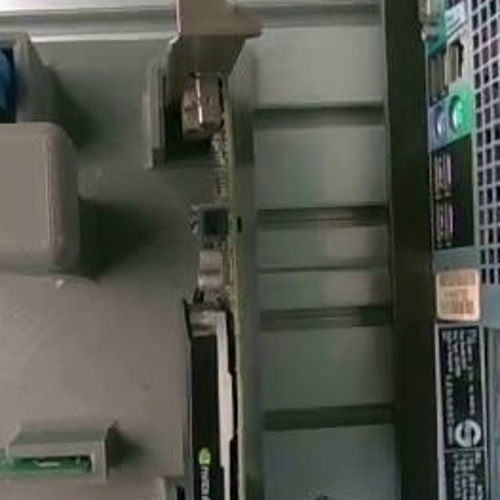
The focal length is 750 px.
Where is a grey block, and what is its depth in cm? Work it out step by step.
Location: (2, 206)
Opposite edges: (2, 126), (2, 270)
Apparent size = 270 − 126 = 144 px
True size ≈ 2.9 cm
Distance from the camera = focal length × true size / apparent size = 750 × 2.9 / 144 = 15.1 cm
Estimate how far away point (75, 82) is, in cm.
28.7
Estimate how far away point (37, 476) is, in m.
0.261
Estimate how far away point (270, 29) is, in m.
0.293
